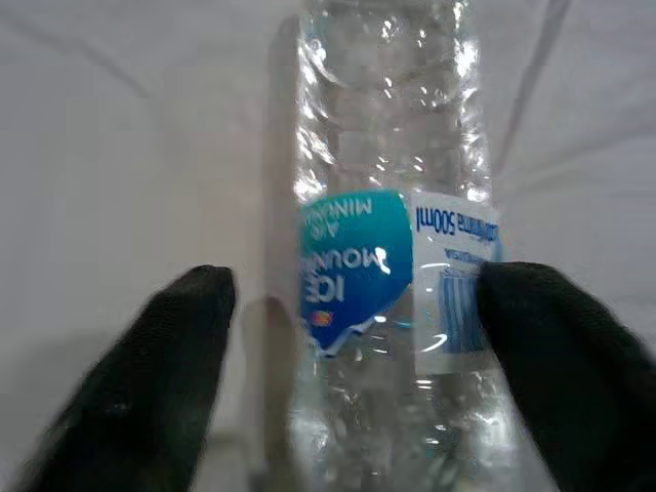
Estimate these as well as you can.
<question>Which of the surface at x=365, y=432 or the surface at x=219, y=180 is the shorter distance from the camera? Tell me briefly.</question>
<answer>The nearer one is the surface at x=365, y=432.</answer>
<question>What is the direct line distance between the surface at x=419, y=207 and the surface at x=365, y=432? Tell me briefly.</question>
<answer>approx 0.053 meters</answer>
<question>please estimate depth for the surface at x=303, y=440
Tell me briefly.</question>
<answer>0.100 meters.</answer>
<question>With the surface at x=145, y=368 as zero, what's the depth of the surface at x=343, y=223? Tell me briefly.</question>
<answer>The surface at x=343, y=223 is 0.037 meters farther back.</answer>
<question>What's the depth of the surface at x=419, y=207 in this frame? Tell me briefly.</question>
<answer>About 0.095 meters.</answer>
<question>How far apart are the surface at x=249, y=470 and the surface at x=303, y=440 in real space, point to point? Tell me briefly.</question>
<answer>Roughly 0.025 meters.</answer>
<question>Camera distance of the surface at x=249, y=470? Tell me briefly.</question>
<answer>It's 0.113 meters away.</answer>
